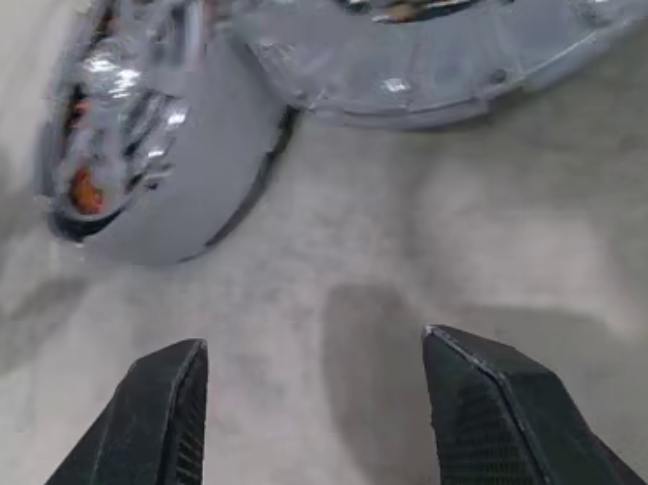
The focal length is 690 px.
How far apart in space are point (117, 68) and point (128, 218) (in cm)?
4.3

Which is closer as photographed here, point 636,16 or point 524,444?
point 524,444

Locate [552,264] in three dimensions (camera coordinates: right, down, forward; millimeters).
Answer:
(36, 4, 112)

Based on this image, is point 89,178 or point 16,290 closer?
point 89,178

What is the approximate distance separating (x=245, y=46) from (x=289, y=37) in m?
0.02

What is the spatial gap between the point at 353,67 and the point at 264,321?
59 millimetres

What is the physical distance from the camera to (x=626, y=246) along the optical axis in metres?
0.11

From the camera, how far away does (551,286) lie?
111 mm

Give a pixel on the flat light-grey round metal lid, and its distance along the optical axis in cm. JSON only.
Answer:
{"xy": [173, 173], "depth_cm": 14.7}

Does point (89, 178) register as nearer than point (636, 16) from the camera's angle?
No

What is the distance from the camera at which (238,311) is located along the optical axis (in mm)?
156

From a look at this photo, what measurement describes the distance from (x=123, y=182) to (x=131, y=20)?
0.144ft

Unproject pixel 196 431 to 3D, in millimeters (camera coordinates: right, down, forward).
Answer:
(-16, 24, 83)

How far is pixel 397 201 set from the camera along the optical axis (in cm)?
13.6

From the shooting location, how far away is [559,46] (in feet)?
0.34

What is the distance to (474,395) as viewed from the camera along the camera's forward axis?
0.08m

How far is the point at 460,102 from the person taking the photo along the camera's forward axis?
107 millimetres

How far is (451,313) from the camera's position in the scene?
12.1 cm
